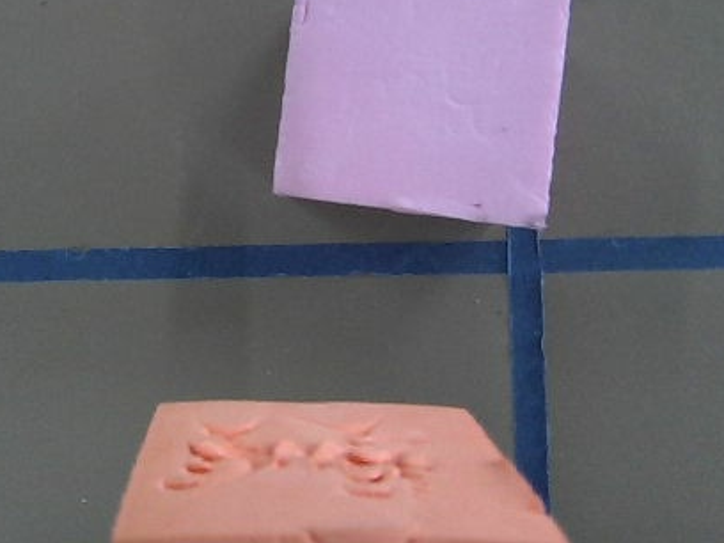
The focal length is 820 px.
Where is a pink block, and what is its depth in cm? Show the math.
Pixel: (424, 70)
Endpoints: (288, 67), (559, 97)
Size in the image = √((559 − 288)² + (97 − 67)²) = 273 px
Real size ≈ 6.1 cm
Depth = focal length × real size ÷ size in the image = 820 × 6.1 ÷ 273 = 18.3 cm
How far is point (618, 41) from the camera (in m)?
0.242
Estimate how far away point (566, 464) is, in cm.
23.9
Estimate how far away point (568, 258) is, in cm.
24.1
